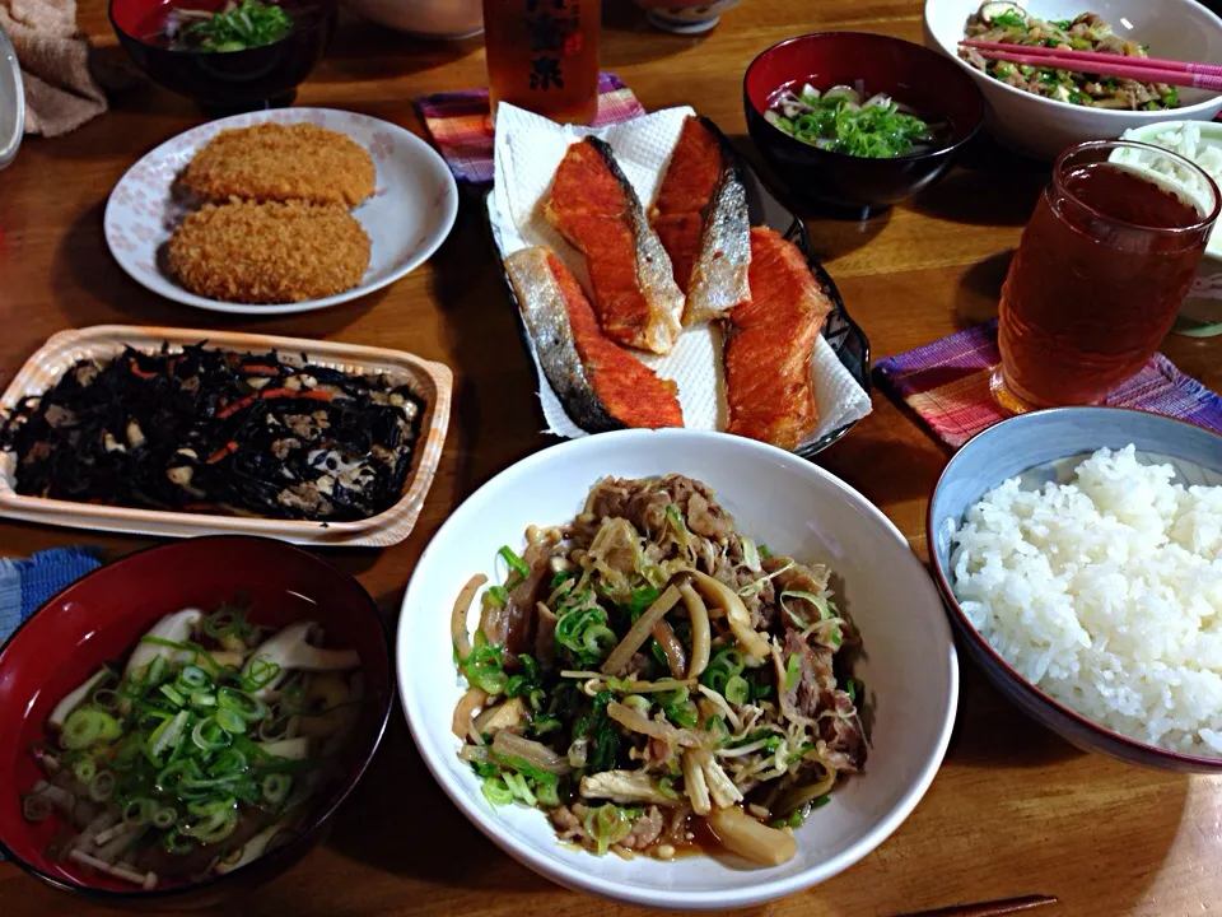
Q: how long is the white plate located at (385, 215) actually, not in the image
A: 17.6 centimeters.
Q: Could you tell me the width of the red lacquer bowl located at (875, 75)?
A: 12.3 centimeters.
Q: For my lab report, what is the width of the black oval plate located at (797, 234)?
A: 18.3 centimeters.
